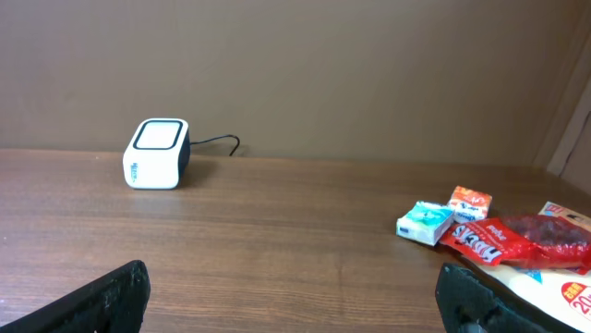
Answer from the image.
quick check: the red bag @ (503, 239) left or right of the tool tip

right

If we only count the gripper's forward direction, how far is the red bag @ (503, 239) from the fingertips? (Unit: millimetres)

approx. 203 mm

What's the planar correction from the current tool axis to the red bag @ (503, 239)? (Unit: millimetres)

right by 239 mm, down by 145 mm

